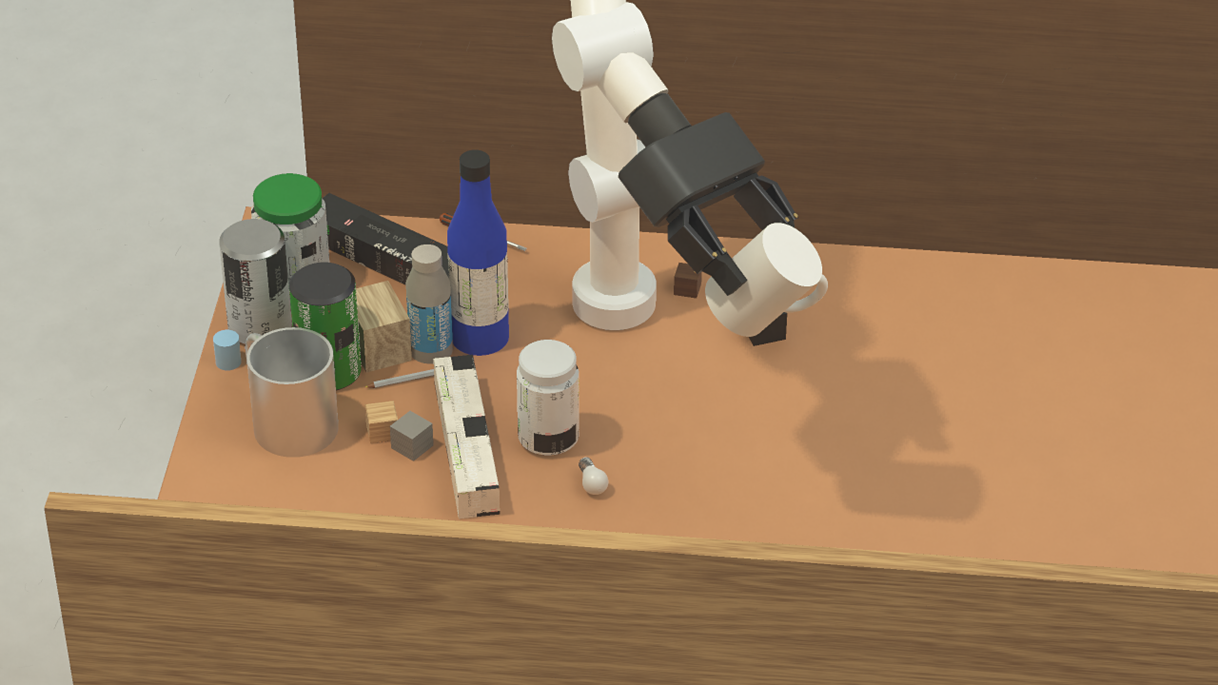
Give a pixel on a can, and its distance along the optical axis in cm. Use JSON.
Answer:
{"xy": [255, 278], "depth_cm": 303.2}

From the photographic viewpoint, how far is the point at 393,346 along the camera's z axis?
3.059 meters

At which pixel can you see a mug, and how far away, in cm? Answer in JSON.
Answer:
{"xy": [769, 281], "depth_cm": 270.5}

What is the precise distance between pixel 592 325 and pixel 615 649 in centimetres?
60.5

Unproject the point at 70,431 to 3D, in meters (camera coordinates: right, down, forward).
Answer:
(-0.770, 0.127, 4.300)

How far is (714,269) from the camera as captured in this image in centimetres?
271.8

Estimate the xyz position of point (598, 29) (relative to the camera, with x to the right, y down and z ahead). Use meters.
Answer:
(-0.010, -0.288, 2.765)

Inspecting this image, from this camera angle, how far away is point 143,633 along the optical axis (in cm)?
262.6

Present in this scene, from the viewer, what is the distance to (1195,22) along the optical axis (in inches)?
134.97

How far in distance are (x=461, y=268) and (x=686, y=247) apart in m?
0.375

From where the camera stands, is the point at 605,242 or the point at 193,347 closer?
the point at 605,242

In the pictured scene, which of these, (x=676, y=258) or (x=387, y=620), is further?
(x=676, y=258)

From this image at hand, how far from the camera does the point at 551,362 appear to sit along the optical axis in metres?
2.917

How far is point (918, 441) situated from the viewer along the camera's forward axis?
2992 mm

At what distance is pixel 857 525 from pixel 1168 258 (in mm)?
915

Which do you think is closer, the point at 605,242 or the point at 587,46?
the point at 587,46

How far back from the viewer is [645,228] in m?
3.703

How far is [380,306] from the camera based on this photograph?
3.058 meters

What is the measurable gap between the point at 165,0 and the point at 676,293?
219.0 cm
